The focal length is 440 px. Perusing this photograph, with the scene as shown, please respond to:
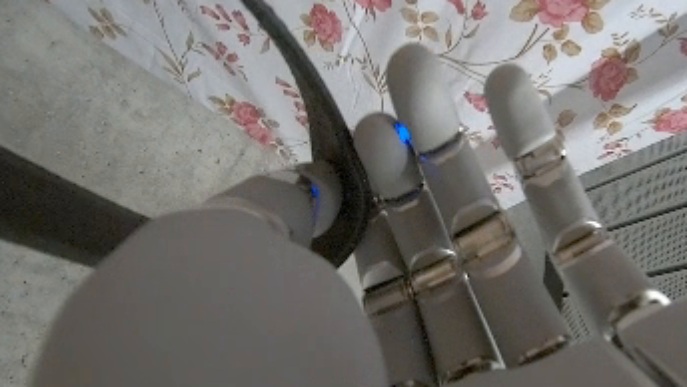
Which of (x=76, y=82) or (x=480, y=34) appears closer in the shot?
(x=480, y=34)

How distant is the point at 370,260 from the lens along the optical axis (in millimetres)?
127

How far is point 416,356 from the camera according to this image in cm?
10.8

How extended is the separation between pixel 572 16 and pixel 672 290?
970 millimetres

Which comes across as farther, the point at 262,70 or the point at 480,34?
the point at 262,70

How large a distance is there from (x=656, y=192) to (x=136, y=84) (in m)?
1.412

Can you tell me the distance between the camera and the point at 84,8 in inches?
29.99

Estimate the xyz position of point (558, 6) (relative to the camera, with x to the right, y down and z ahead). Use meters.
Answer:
(0.226, -0.177, 0.459)

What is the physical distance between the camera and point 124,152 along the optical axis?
862 millimetres

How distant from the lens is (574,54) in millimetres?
492

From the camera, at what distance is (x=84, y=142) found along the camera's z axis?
2.738 ft

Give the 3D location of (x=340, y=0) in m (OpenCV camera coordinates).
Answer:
(0.004, -0.210, 0.581)

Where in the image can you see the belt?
[298, 78]

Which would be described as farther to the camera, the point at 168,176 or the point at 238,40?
the point at 168,176

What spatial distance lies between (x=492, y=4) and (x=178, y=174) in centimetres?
63.2

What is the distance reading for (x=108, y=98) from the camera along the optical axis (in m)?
0.879

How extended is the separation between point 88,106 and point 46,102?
0.180ft

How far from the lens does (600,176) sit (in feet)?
4.965
